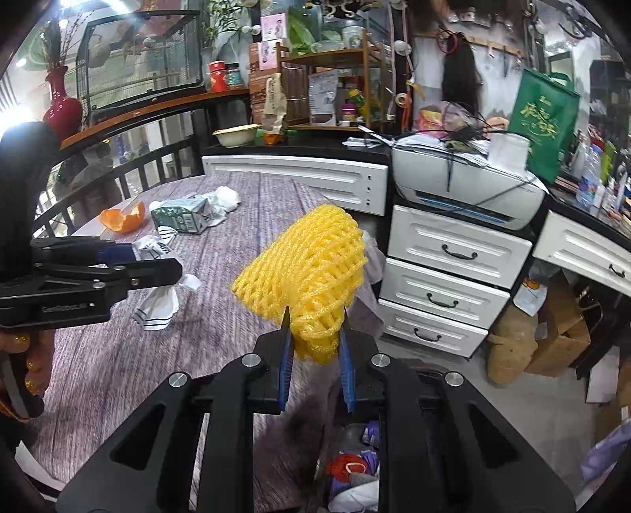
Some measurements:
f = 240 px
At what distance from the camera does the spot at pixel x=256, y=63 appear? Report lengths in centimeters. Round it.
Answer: 81 centimetres
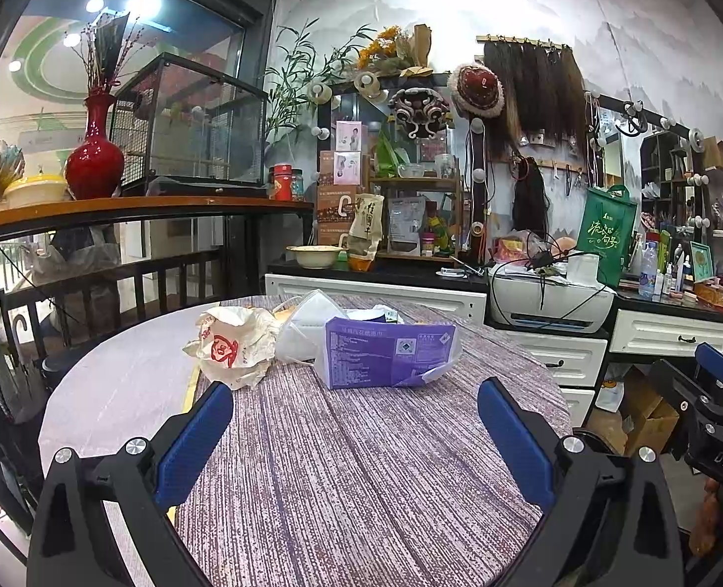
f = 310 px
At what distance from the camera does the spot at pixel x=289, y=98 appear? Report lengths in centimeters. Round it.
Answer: 129 centimetres
